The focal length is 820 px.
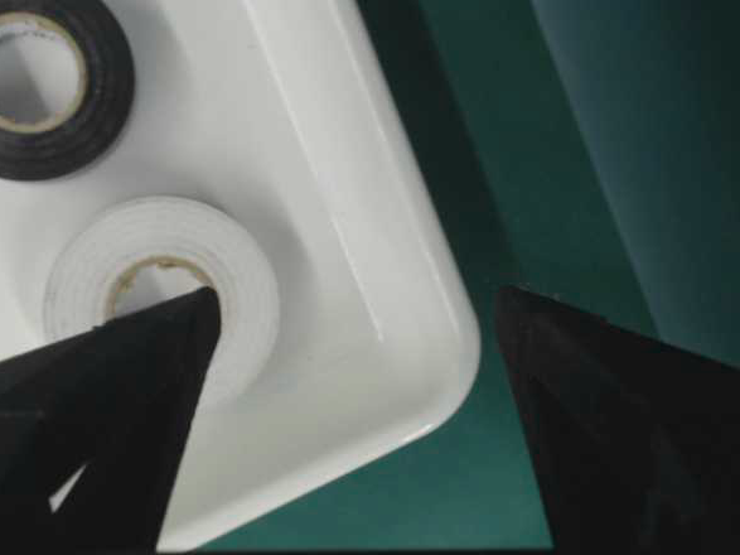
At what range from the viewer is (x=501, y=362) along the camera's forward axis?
12.81 inches

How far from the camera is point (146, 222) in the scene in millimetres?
270

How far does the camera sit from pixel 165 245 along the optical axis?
0.272 meters

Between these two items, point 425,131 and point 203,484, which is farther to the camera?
point 425,131

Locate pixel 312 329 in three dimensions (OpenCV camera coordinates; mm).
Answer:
(-22, 20, 306)

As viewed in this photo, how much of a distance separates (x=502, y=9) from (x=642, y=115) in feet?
0.236

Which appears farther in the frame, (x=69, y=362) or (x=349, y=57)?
(x=349, y=57)

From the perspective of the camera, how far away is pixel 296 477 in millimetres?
268

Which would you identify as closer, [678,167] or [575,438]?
[575,438]

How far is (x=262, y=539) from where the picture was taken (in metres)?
0.308

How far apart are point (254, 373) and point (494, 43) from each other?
155 millimetres

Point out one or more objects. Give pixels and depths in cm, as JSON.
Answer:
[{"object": "white tape roll", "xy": [160, 288], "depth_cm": 27.5}]

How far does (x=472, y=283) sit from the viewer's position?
0.320 m

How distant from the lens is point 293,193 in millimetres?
300

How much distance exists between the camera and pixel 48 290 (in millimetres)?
264

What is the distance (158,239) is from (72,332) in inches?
1.61

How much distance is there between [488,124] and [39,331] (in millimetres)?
181

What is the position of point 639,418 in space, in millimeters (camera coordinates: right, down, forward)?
(30, 15, 90)
